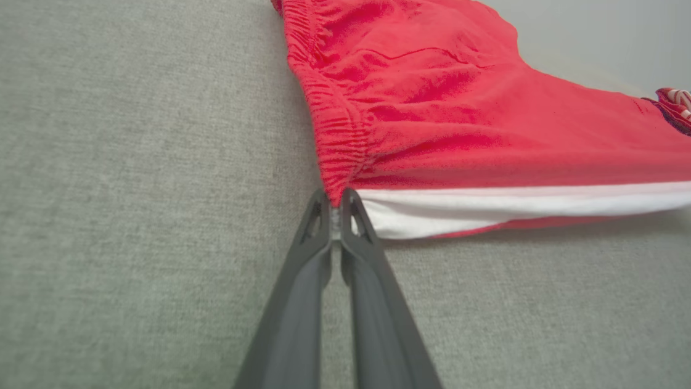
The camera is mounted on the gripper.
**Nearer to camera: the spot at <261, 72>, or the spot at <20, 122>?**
The spot at <20, 122>, by the look of it.

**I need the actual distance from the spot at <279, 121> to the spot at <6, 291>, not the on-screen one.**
Roughly 114 mm in a straight line.

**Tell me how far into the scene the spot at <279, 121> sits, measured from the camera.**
Estimated at 149 mm.

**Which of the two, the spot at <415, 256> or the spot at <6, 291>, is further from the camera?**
The spot at <415, 256>, I'd say.

